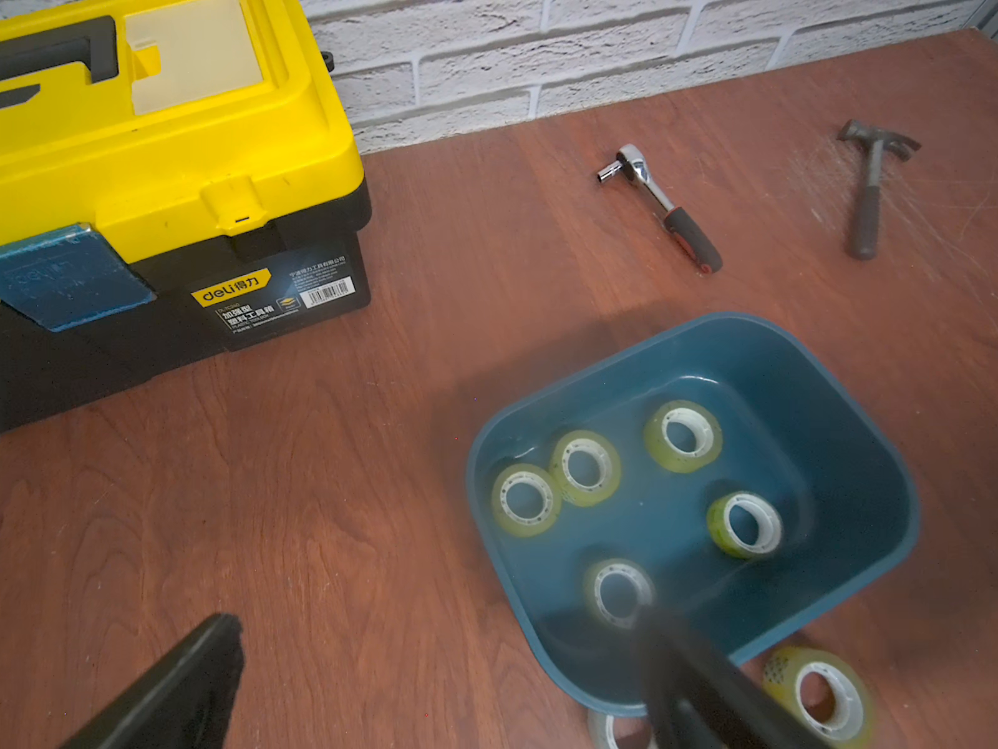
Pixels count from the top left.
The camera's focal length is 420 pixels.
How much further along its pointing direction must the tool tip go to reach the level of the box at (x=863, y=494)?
The remaining forward travel before the fingers are even with the box at (x=863, y=494) is 143 mm.
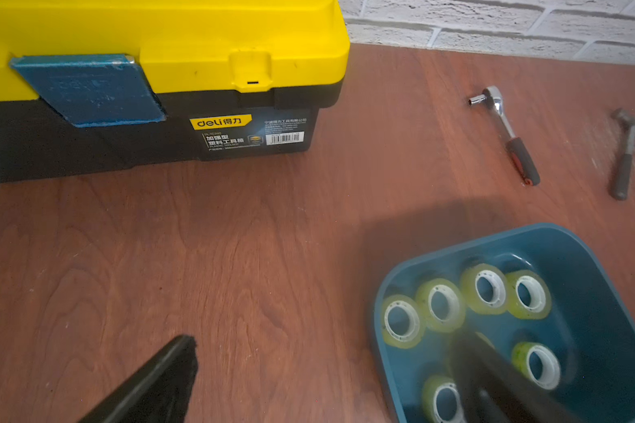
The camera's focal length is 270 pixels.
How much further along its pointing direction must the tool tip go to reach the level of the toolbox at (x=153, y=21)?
The remaining forward travel before the fingers are even with the toolbox at (x=153, y=21) is 126 mm.
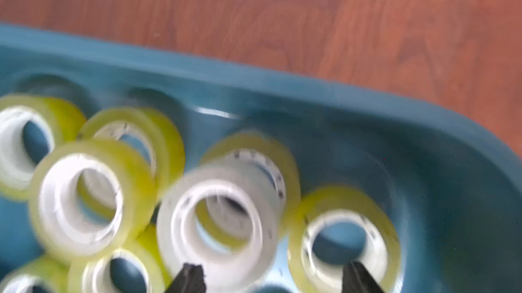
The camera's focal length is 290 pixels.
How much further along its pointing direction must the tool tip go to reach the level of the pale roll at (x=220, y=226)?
The remaining forward travel before the fingers are even with the pale roll at (x=220, y=226) is 31 mm.
